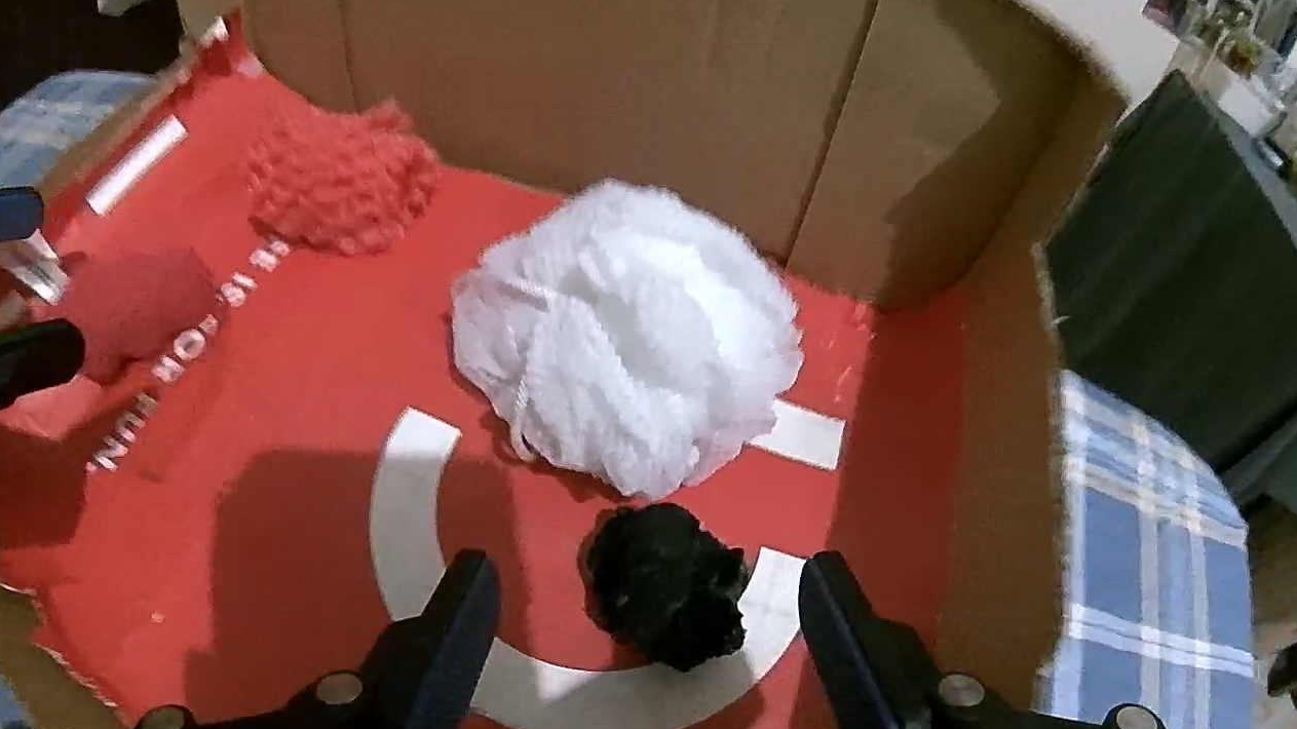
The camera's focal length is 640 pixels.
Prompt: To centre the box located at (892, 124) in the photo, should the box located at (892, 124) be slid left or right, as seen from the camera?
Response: Left.

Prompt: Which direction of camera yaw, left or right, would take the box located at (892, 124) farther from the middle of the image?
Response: Left.

